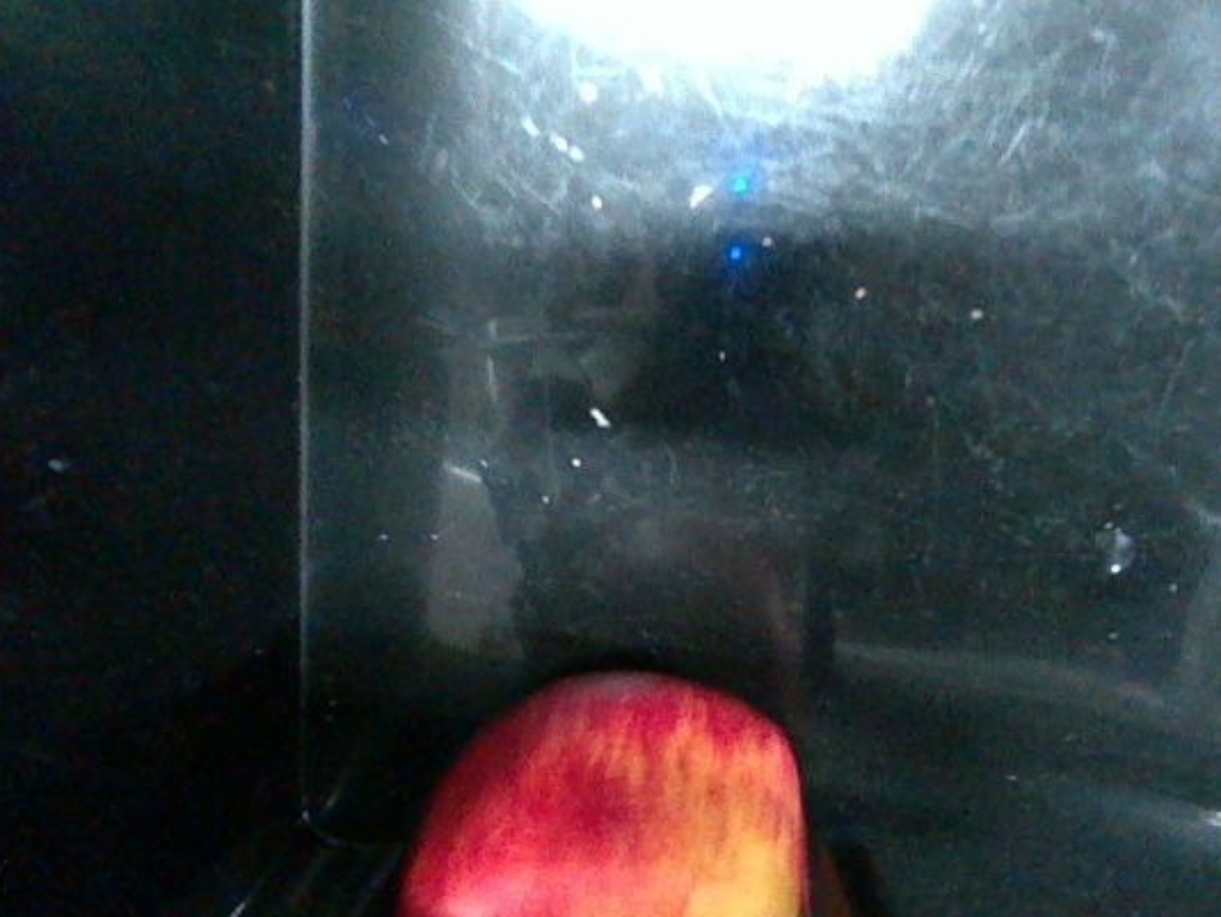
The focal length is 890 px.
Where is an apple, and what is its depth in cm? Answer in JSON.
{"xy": [609, 886], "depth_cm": 12.5}
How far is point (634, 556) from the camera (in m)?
0.17
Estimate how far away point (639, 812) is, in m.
0.13
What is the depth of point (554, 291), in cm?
14.9
